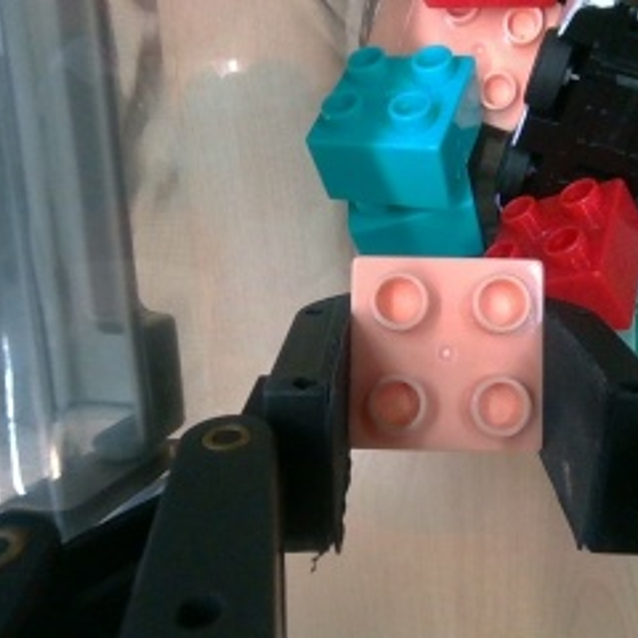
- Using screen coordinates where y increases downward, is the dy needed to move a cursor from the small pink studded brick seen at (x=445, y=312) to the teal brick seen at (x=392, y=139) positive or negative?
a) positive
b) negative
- b)
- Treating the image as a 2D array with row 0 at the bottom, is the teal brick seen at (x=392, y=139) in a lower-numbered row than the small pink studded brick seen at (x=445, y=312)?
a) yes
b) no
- b)
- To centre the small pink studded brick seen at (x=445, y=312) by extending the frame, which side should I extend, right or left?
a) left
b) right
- b)
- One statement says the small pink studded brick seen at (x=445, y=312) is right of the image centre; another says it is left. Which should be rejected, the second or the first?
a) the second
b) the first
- a)
